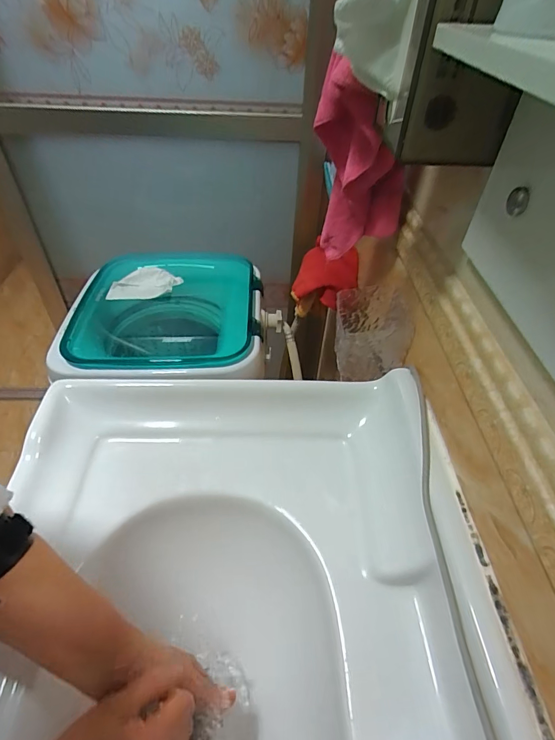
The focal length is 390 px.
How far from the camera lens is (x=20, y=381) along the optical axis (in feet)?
5.02

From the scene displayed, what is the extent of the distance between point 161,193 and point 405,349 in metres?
0.90

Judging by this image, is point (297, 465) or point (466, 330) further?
point (297, 465)

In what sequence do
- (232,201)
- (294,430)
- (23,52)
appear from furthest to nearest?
(232,201) > (23,52) > (294,430)

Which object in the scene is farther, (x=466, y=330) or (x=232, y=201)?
(x=232, y=201)

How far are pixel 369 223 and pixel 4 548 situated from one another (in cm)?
58.8

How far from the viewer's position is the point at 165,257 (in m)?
0.93

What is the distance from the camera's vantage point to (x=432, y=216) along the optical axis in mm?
504

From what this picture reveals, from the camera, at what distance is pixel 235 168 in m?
1.04

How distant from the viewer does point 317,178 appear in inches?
41.63

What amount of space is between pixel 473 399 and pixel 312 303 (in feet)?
1.70

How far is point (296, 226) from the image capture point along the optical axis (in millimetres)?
1255

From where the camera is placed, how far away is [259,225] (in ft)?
4.16

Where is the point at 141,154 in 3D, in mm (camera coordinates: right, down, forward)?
(-345, -547, 1001)

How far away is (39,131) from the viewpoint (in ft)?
3.09

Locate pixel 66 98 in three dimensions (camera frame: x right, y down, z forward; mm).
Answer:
(-445, -573, 829)

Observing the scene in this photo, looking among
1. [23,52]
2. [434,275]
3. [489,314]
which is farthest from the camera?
[23,52]

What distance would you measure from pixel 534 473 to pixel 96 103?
104.8 centimetres

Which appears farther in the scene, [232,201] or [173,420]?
[232,201]

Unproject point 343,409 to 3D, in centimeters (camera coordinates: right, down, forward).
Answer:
(9.0, 5.4, 53.6)

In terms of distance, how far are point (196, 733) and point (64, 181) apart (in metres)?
1.22

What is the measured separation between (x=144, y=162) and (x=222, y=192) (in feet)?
0.73

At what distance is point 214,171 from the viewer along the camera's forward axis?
105.6 cm
